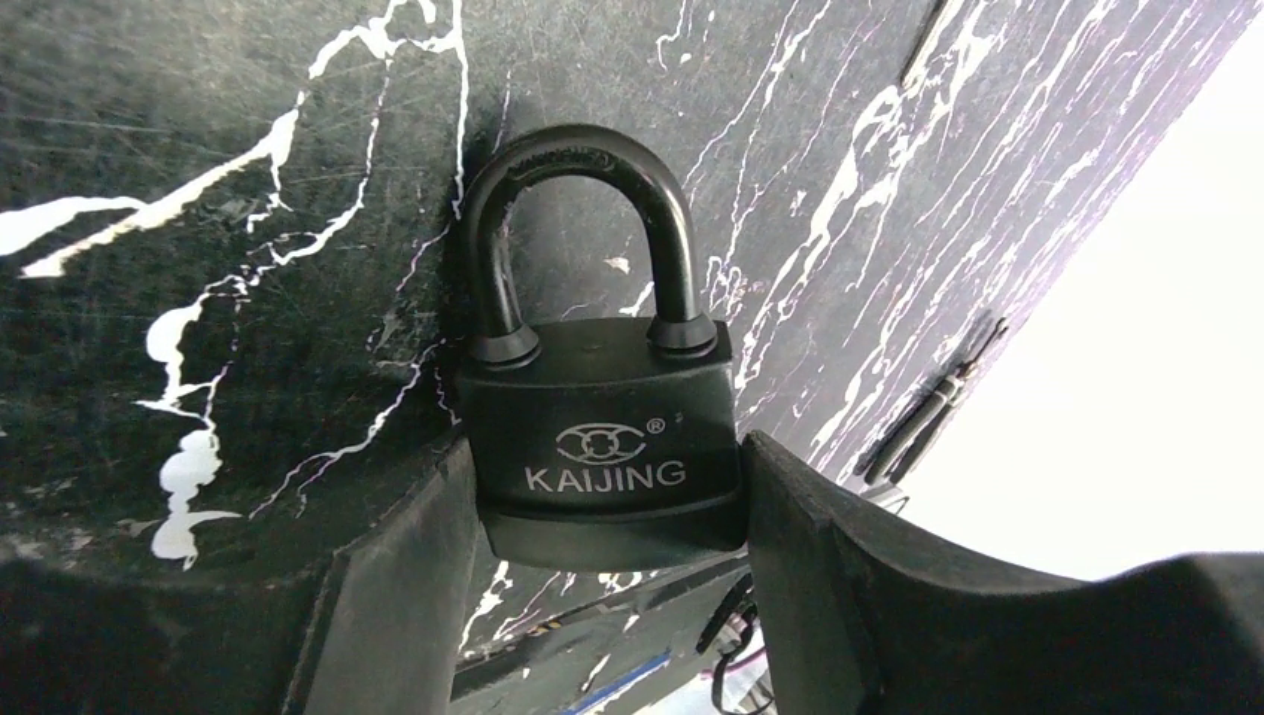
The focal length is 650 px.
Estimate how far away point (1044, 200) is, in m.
0.393
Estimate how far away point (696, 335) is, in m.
0.115
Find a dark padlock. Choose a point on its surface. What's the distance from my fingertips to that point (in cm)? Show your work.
Where the fingertips would meet: at (610, 440), depth ~ 14.9 cm
Dark padlock: at (596, 417), depth ~ 11.7 cm
Forward = object depth - fingertip depth = 11.7 - 14.9 = -3.2 cm
Right of the fingertips ~ -0.2 cm
Down from the fingertips ~ -0.8 cm
Total distance = sqrt(forward**2 + right**2 + down**2) = sqrt((-3.2)**2 + (-0.2)**2 + (-0.8)**2) = 3.3 cm
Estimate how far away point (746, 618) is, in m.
0.451
